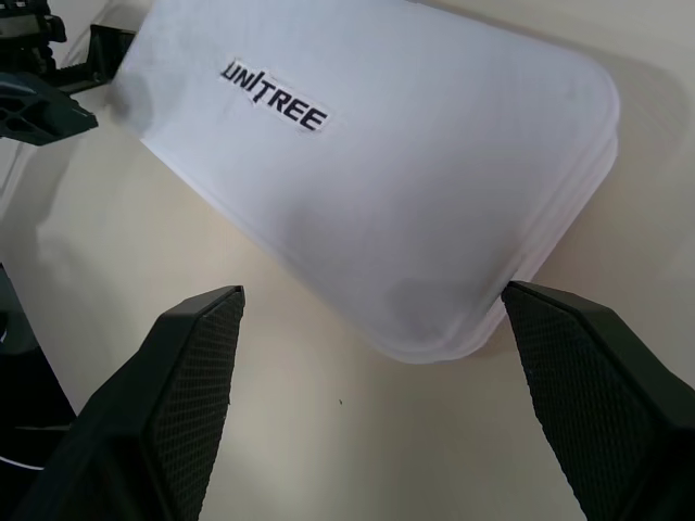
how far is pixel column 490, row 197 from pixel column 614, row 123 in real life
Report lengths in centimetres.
3.4 centimetres
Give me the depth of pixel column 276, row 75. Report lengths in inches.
6.1 inches
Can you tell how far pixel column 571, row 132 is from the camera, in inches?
4.1 inches
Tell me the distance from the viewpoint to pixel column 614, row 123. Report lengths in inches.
4.0 inches
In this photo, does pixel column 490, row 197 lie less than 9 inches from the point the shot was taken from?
Yes
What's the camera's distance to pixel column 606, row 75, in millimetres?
105 millimetres
